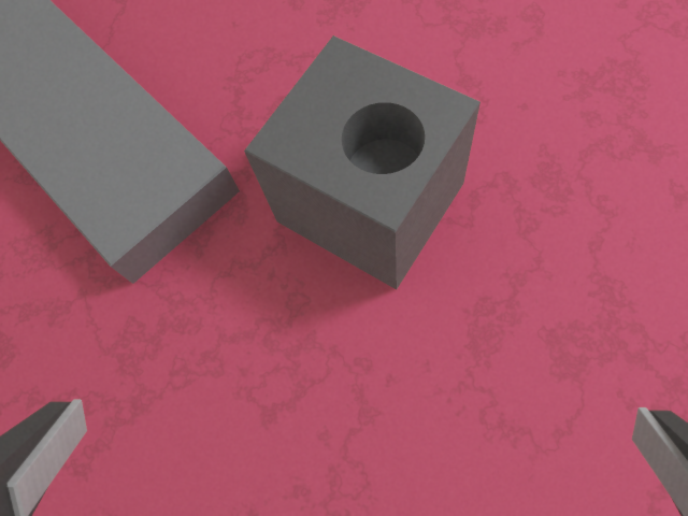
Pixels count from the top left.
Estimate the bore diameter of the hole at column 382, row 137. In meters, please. ~0.028 m
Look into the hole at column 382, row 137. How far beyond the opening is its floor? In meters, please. ~0.023 m
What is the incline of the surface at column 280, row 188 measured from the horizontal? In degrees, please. ~90 deg
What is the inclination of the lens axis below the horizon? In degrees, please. ~68 deg
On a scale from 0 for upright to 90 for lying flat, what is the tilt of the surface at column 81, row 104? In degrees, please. ~90 deg
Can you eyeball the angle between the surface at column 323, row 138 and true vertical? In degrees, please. ~90 deg
